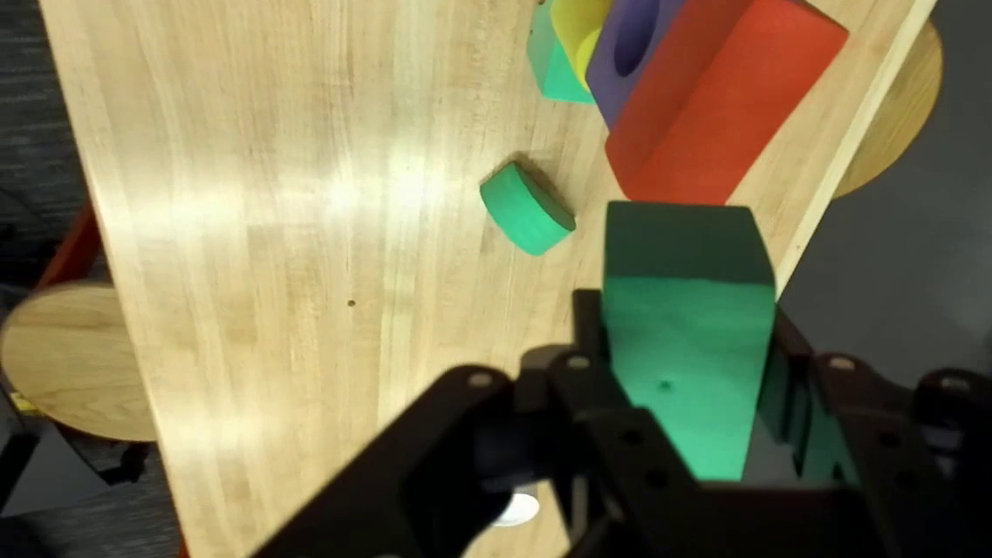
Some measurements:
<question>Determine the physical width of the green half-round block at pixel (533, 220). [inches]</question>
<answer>1.8 in</answer>
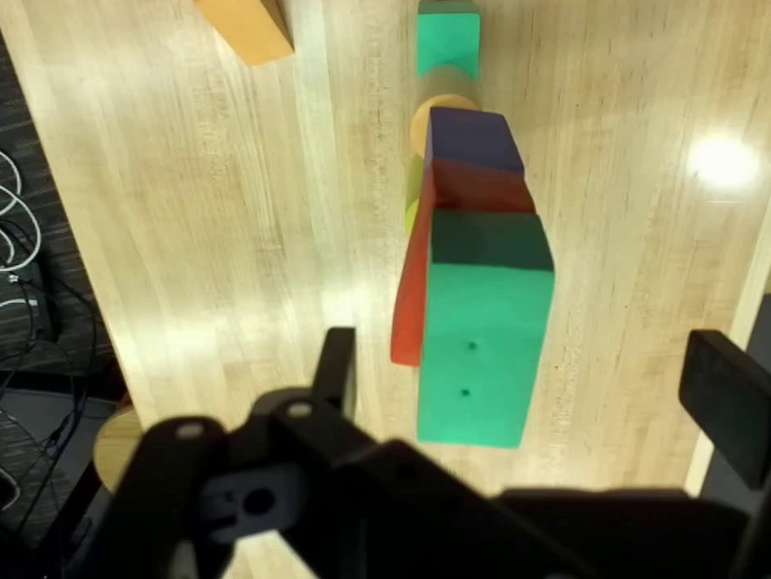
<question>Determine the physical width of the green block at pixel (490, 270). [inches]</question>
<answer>1.5 in</answer>
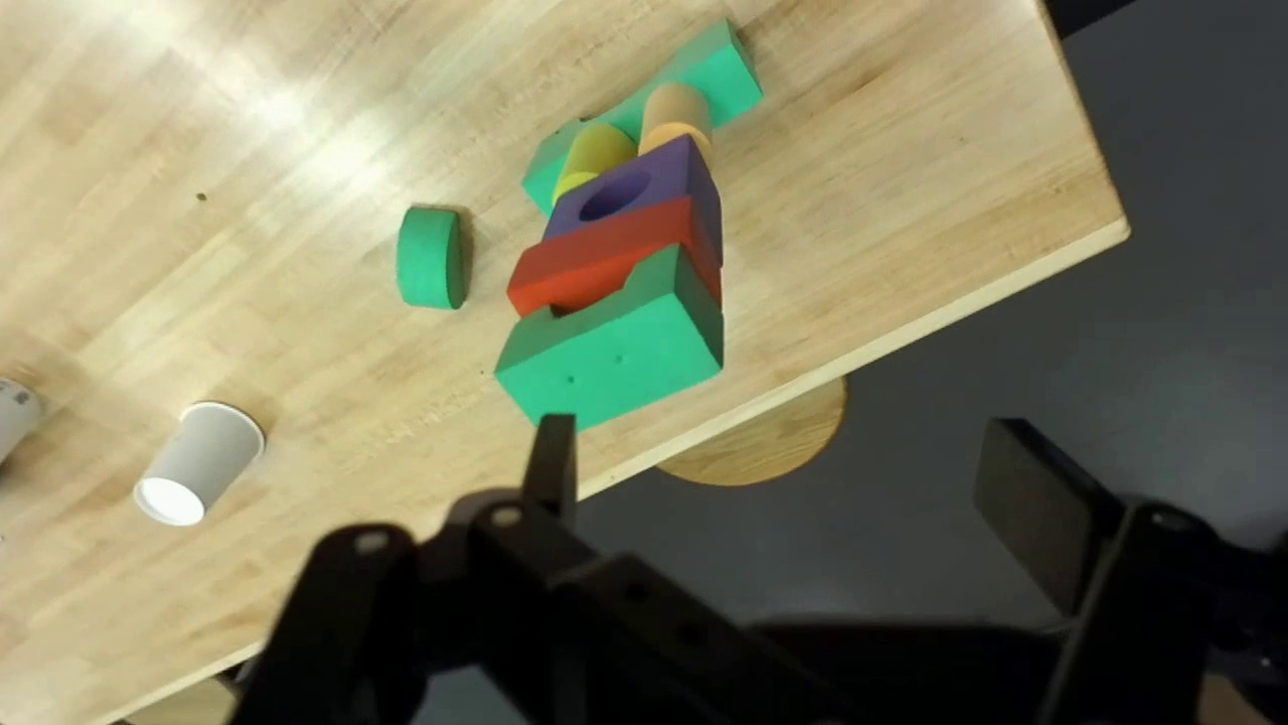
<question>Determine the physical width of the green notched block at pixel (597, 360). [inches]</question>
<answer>1.6 in</answer>
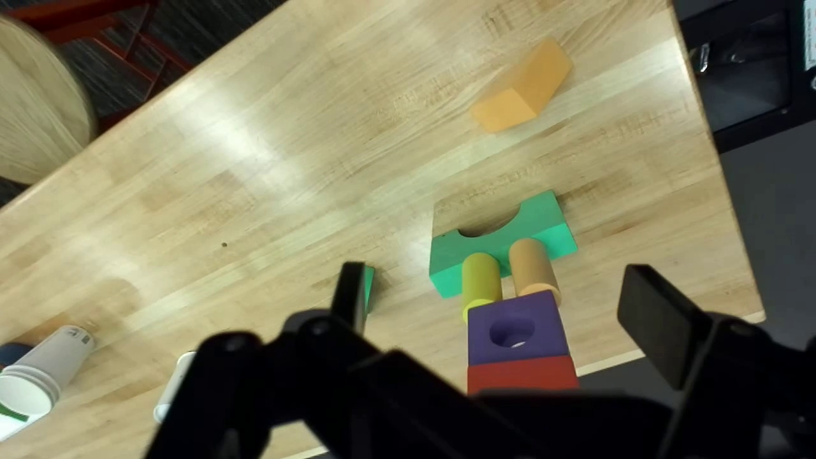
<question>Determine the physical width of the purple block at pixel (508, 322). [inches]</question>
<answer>3.0 in</answer>
